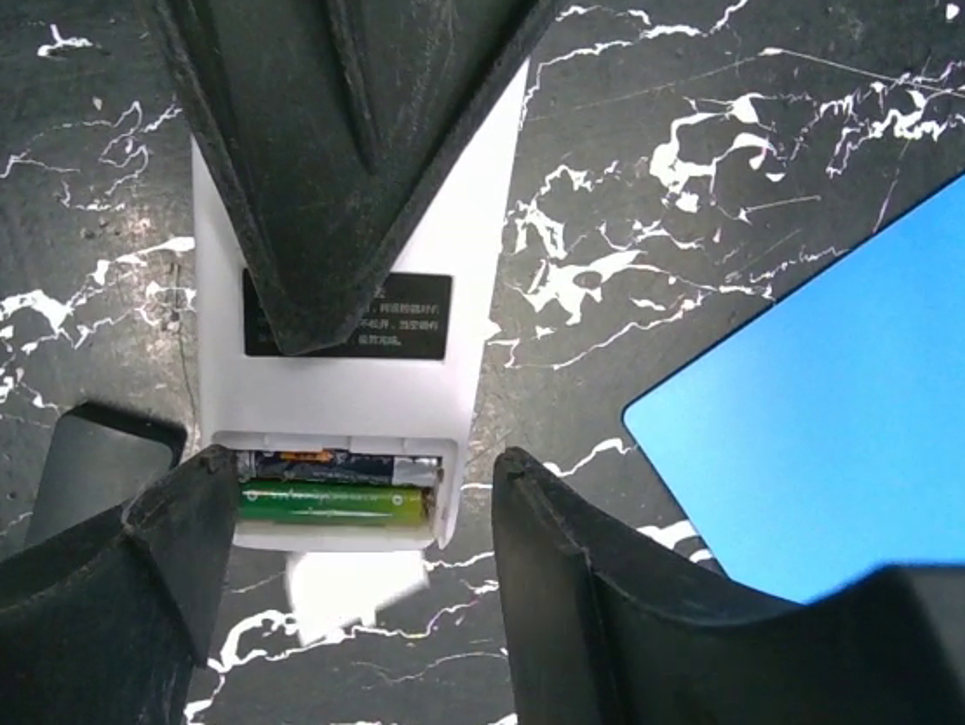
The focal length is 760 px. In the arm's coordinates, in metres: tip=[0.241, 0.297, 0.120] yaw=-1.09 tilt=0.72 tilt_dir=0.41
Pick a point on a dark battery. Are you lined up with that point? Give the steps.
Dark battery: at (323, 466)
Going straight down, the gripper lands at: (358, 460)
Offset right in the image ≈ -0.007 m
Offset up in the image ≈ -0.002 m
Image right, in the arm's axes = (cos(yaw), sin(yaw)) = (cos(-1.09), sin(-1.09)) = (0.462, -0.887)
Image up, in the arm's axes = (-sin(yaw), cos(yaw)) = (0.887, 0.462)
Move = offset right × image right + offset up × image up = -0.007 × (0.462, -0.887) + (-0.002) × (0.887, 0.462) = (-0.005, 0.005) m
Target = tip + move = (0.241, 0.297) + (-0.005, 0.005) = (0.236, 0.302) m
Length of the move = √((-0.005)² + 0.005²) = 0.007 m
Lined up (within 0.02 m)? 0.007 < 0.02, so yes
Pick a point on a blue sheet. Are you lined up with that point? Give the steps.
Blue sheet: at (903, 426)
Going straight down, the gripper lands at: (358, 460)
Offset right in the image ≈ 0.196 m
Offset up in the image ≈ -0.020 m (as if seen from straight overhead; perspective puts the point's pixel above the landing spot)
Image right, in the arm's axes = (cos(yaw), sin(yaw)) = (cos(-1.09), sin(-1.09)) = (0.462, -0.887)
Image up, in the arm's axes = (-sin(yaw), cos(yaw)) = (0.887, 0.462)
Move = offset right × image right + offset up × image up = 0.196 × (0.462, -0.887) + (-0.020) × (0.887, 0.462) = (0.073, -0.183) m
Target = tip + move = (0.241, 0.297) + (0.073, -0.183) = (0.314, 0.114) m
Length of the move = √(0.073² + (-0.183)²) = 0.197 m
Lined up (within 0.02 m)? 0.197 ≥ 0.02, so no
